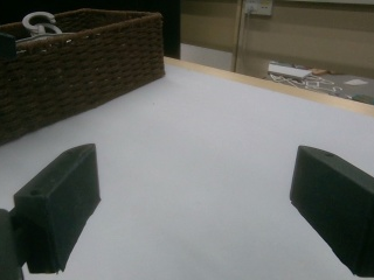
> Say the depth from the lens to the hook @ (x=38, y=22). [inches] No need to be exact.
21 inches
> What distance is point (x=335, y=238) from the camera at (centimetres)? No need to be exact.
8 centimetres
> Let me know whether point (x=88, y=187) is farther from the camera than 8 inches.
no
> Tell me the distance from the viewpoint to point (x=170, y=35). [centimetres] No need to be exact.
126 centimetres
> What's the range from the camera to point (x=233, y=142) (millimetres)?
342 millimetres
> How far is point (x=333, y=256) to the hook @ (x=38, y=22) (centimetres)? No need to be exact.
66 centimetres
